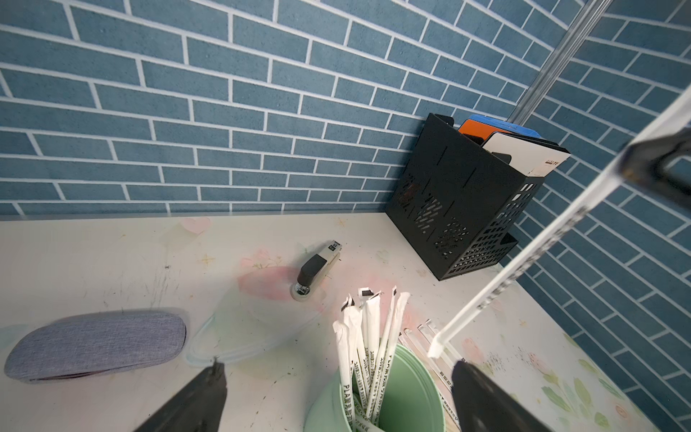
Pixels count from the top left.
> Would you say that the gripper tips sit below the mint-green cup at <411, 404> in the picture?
no
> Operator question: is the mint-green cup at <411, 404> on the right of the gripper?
yes
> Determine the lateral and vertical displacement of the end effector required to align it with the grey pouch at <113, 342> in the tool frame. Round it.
left 28 cm; down 16 cm
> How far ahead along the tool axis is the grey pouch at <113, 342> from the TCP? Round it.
approx. 15 cm
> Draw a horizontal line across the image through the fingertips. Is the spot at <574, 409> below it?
yes
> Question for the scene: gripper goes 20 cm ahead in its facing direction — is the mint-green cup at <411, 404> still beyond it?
no
